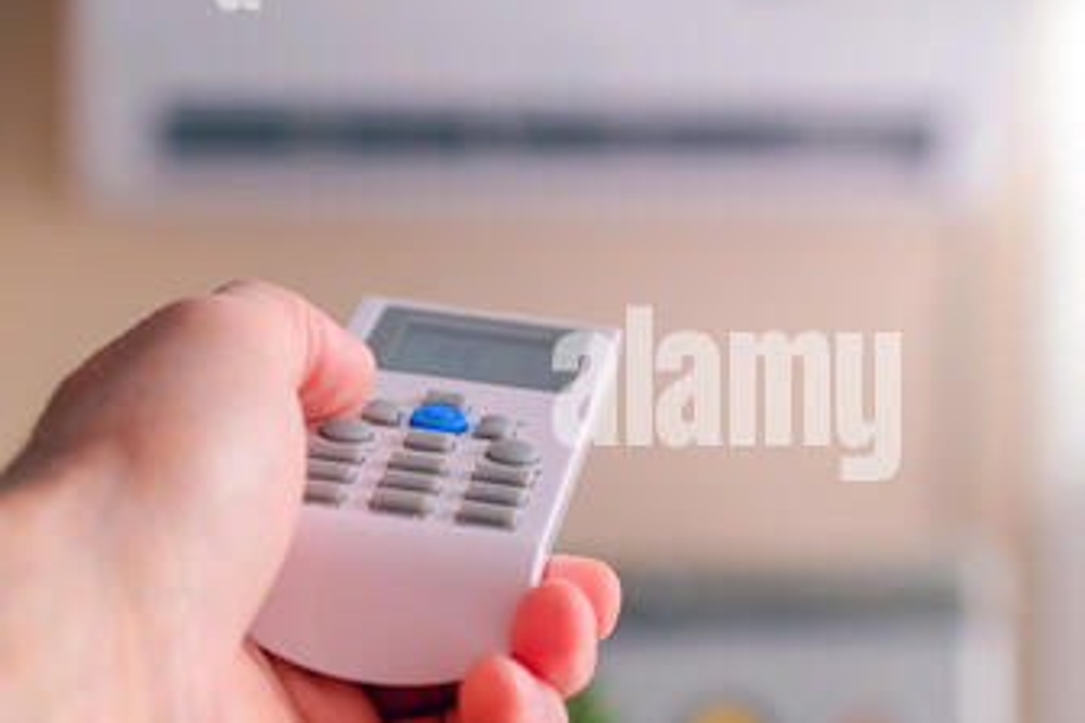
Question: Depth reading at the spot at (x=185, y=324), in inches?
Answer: 26.3 inches

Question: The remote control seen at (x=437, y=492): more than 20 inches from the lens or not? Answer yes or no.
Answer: yes

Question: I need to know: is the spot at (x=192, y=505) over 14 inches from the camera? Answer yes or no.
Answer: yes

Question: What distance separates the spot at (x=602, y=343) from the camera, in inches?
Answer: 29.2 inches

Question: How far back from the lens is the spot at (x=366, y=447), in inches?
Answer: 28.3 inches

